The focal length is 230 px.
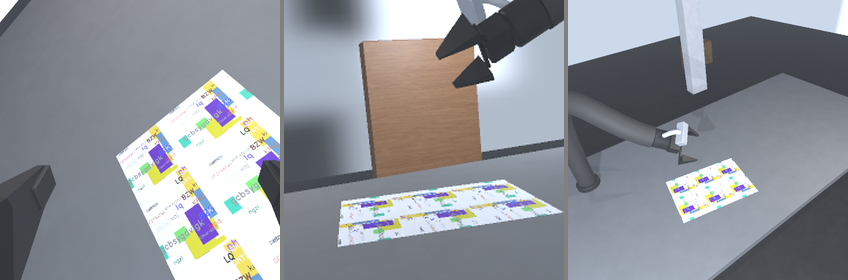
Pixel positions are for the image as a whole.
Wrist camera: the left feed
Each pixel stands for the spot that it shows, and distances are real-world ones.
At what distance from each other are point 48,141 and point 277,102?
41.6 centimetres

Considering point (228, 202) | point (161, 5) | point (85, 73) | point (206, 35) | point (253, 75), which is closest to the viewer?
point (228, 202)

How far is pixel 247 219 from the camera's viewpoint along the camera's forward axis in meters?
0.246

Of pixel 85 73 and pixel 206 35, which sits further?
pixel 85 73

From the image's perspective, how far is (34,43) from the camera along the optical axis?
70.8cm

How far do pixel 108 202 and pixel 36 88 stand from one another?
39.8cm

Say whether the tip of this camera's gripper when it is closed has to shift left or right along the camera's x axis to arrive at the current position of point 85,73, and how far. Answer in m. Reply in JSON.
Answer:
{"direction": "left", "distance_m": 0.125}

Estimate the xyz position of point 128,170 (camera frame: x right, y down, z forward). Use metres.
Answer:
(-0.017, 0.046, 0.351)

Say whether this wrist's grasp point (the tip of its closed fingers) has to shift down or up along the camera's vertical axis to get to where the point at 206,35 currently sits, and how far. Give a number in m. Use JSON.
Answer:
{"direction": "up", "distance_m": 0.186}

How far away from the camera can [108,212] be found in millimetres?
341

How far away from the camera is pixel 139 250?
0.969 ft

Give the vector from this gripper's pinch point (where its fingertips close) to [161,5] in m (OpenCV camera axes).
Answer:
(0.038, -0.287, 0.370)

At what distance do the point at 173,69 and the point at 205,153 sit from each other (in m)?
0.162

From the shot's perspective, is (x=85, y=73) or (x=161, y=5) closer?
(x=161, y=5)

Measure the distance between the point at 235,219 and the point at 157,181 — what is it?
0.357 ft

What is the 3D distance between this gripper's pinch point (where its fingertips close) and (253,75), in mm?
276

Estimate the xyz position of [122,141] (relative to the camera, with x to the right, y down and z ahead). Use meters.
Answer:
(-0.028, 0.003, 0.379)

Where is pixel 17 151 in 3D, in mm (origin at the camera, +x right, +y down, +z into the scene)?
(-277, 27, 527)

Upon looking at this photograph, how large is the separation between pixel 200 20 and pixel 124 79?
0.550 ft

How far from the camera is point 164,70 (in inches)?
15.47

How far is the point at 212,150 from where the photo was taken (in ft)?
0.969

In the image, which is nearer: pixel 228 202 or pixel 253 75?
pixel 228 202

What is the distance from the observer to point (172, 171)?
0.313 metres

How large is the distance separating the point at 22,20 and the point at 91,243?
2.748 ft

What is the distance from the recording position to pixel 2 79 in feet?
2.382

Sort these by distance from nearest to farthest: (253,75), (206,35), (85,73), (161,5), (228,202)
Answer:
(228,202), (253,75), (206,35), (161,5), (85,73)

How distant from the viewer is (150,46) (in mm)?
435
